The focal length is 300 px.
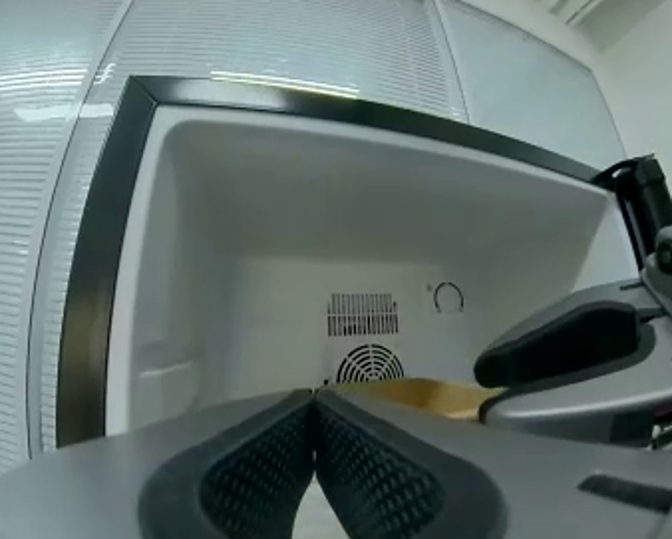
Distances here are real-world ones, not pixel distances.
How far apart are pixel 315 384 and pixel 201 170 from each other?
252 mm

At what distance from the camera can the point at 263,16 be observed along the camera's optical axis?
0.70 metres

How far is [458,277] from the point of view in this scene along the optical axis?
0.40m

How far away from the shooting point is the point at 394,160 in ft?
0.56

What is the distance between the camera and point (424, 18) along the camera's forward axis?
0.88 m

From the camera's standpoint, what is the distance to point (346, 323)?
34.5 cm

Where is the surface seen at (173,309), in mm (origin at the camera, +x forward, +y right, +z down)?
(145, -85, 22)

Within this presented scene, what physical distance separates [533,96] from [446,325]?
44.39 inches

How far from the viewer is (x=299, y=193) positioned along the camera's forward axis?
20.2 centimetres

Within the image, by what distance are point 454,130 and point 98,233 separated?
0.20 metres

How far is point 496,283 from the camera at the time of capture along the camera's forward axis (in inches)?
14.92

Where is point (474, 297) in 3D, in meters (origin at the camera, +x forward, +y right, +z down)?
(0.402, 0.190, 0.040)

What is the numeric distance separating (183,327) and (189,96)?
13.2cm

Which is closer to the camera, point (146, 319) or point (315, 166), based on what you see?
point (146, 319)

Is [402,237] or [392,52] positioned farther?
[392,52]

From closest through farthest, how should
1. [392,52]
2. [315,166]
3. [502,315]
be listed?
[315,166] → [502,315] → [392,52]

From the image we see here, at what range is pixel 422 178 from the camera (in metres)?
0.19

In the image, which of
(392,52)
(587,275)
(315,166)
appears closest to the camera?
(315,166)

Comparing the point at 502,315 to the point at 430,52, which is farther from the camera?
the point at 430,52

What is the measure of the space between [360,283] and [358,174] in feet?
0.63

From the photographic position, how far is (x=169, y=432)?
74 millimetres

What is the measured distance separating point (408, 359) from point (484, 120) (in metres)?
0.85

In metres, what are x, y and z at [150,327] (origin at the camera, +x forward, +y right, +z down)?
(0.116, -0.080, 0.026)
